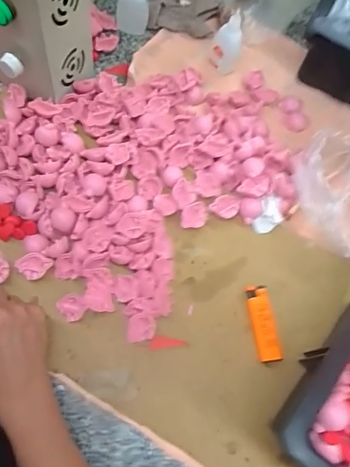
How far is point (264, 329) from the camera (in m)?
0.428
